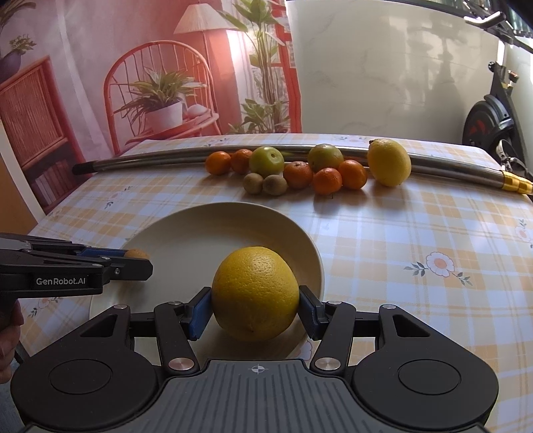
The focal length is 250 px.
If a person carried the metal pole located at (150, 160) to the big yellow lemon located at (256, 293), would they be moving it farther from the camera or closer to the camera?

closer

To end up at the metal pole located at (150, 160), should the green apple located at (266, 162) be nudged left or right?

left

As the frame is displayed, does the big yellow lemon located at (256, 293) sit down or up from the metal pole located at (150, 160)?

down

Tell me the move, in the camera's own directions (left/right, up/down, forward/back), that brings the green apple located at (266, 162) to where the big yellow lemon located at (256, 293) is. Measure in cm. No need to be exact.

1 centimeter left, 12 centimeters down, 20 centimeters back

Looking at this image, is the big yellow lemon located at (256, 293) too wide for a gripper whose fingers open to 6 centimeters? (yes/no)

no

